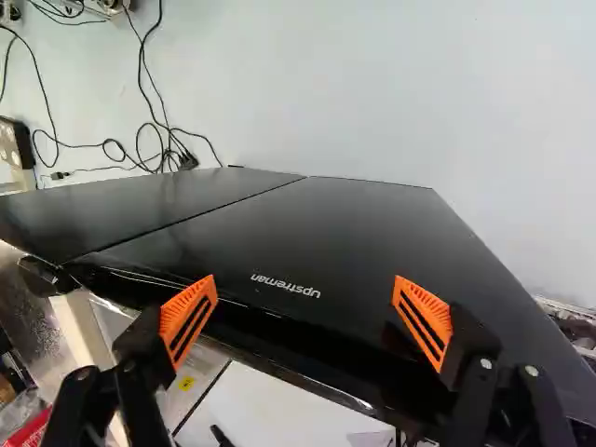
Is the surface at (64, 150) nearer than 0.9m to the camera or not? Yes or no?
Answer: No
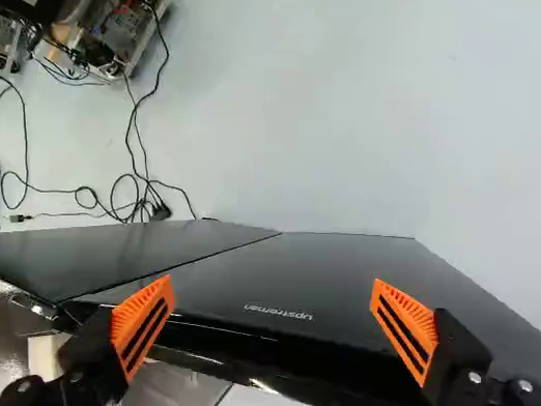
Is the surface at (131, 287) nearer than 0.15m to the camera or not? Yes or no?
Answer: No
